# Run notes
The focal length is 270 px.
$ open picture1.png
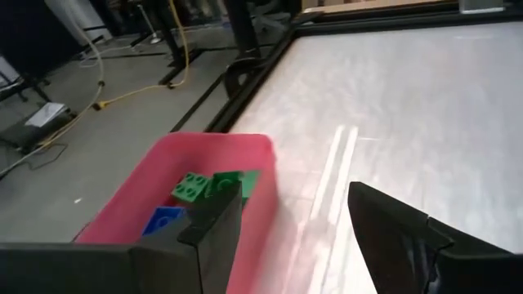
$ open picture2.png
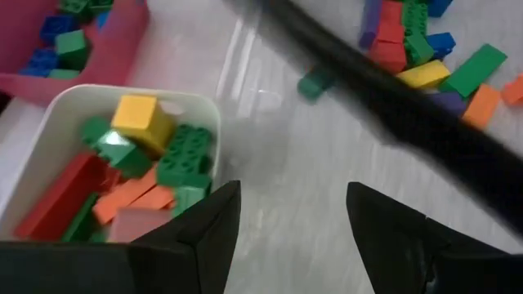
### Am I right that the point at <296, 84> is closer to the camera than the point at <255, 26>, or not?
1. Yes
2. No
1

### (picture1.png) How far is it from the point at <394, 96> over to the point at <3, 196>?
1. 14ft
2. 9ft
2

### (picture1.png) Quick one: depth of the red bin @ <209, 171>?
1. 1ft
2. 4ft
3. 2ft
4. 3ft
1

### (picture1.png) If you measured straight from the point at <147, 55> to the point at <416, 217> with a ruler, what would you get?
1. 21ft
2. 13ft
2

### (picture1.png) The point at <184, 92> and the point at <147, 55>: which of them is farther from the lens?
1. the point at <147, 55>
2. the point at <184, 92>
1

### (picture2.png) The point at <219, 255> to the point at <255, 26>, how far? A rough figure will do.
1ft

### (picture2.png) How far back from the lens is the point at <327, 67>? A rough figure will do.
1ft

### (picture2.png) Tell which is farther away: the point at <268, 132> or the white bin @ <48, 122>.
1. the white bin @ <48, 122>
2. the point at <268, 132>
2

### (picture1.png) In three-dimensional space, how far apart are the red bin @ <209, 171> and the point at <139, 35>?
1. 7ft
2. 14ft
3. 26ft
2

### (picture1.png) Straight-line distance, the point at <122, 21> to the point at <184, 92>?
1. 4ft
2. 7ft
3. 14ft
2

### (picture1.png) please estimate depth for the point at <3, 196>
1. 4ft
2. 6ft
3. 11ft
2

